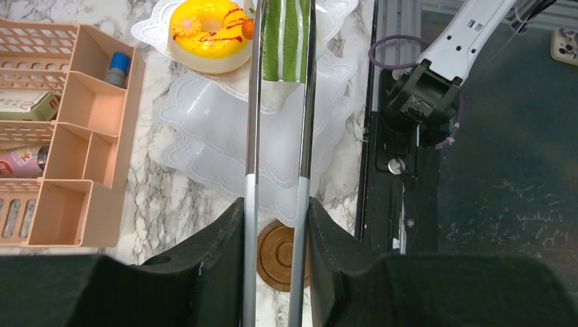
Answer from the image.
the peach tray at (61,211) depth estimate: 41 cm
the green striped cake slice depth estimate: 14 cm
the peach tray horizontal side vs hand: Left
